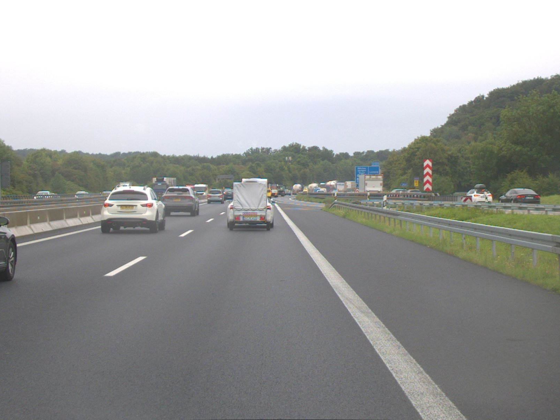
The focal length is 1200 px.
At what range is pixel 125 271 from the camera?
21.9 m

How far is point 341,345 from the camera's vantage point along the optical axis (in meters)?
11.9

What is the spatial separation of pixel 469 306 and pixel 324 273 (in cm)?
606

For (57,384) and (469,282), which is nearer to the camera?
(57,384)

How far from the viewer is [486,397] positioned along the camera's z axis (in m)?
8.84

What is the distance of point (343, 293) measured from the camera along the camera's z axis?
57.9 ft

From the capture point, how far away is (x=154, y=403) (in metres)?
8.61

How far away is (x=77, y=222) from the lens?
46.0m

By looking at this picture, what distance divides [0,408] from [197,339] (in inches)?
153

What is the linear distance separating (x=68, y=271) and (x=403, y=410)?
1429 centimetres

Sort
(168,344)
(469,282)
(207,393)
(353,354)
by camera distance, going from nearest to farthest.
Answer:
(207,393), (353,354), (168,344), (469,282)

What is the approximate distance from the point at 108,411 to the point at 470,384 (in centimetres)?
303

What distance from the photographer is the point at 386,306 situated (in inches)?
626

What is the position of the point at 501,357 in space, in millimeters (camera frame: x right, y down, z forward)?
(2027, 1341, 10968)

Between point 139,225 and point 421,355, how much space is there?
31009 mm

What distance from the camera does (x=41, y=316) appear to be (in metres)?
14.3

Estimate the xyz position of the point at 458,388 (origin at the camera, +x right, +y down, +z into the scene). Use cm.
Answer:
(137, 136, 918)

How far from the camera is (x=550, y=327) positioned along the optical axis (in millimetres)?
13401

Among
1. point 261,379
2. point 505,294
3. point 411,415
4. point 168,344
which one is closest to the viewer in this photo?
point 411,415

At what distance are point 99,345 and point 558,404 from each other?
481 centimetres

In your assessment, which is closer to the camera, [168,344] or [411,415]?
[411,415]

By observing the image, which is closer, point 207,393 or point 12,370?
point 207,393

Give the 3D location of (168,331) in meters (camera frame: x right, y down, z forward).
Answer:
(-1.19, 1.29, 12.83)
